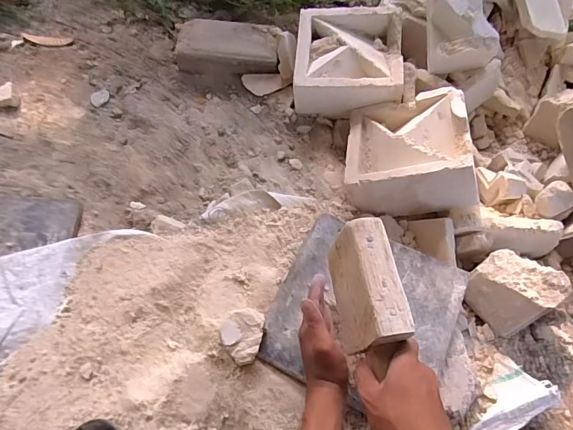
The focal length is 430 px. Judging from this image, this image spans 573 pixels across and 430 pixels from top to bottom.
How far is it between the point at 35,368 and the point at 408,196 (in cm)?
61.1

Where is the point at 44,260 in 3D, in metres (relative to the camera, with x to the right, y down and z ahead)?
(-0.388, 0.073, 0.684)

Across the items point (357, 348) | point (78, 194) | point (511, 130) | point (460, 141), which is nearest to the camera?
point (357, 348)

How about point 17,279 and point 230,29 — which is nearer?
point 17,279

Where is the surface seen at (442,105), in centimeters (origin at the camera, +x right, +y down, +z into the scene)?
(27.0, -19.0, 73.6)

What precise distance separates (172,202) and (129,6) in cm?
55.8

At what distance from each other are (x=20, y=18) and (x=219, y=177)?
27.16 inches

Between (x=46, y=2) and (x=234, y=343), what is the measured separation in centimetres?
98.4

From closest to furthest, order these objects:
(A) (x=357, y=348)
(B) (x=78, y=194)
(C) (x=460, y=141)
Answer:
(A) (x=357, y=348) < (C) (x=460, y=141) < (B) (x=78, y=194)

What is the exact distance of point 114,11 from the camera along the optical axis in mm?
1014

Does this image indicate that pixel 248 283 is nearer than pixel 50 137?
Yes

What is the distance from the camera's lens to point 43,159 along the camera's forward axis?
800 mm

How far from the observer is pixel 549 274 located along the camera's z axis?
620 mm

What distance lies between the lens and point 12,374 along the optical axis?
1.937ft

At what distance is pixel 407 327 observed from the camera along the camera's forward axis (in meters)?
0.46

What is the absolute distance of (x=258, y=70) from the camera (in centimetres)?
86.6

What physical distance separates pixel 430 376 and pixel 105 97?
0.79 meters

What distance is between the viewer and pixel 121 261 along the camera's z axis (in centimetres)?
68.4

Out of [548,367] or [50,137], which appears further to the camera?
[50,137]

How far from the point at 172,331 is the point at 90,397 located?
12.8 cm

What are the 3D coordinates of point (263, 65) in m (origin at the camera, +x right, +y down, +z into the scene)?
(-0.046, -0.303, 0.863)

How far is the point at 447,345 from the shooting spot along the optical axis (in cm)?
58.5

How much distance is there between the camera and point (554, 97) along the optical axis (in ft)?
2.87
